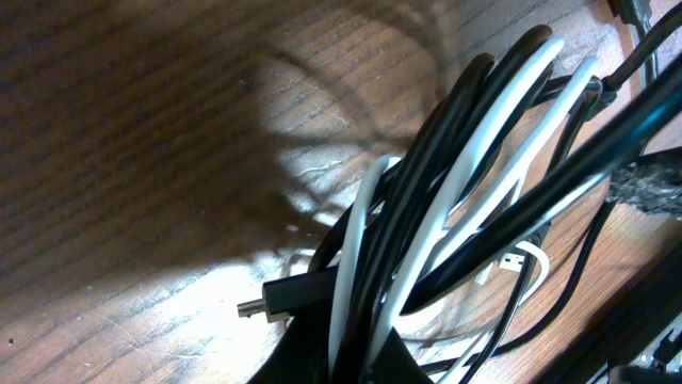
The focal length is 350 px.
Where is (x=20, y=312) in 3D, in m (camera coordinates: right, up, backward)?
(-0.080, -0.029, -0.085)

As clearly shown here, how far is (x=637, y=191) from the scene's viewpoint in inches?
3.69

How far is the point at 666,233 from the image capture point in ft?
0.816

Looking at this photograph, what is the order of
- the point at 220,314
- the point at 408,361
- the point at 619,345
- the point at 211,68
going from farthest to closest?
1. the point at 619,345
2. the point at 220,314
3. the point at 211,68
4. the point at 408,361

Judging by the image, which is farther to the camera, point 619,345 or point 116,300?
point 619,345

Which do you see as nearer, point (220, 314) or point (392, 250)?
point (392, 250)

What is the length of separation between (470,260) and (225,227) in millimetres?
68

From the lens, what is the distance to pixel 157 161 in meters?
0.086

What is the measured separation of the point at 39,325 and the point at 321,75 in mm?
98

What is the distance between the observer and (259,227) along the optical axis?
105mm

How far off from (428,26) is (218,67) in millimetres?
65

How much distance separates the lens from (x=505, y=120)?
0.066 meters

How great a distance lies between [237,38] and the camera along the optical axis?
0.085 metres

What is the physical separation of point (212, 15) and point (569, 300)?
24.8 cm

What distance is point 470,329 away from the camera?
0.178 metres

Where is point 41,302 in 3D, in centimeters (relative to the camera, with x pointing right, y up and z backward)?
(-7.6, -2.7, -8.6)

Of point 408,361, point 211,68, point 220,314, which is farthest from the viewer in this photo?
point 220,314

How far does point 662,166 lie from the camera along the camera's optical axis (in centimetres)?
8.5

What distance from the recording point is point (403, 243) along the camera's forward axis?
66mm

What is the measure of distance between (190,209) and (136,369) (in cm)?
5.4

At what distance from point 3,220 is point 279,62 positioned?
0.240 ft

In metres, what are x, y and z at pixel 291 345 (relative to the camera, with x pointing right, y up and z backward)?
(-0.010, -0.029, -0.066)

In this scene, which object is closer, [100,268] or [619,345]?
[100,268]
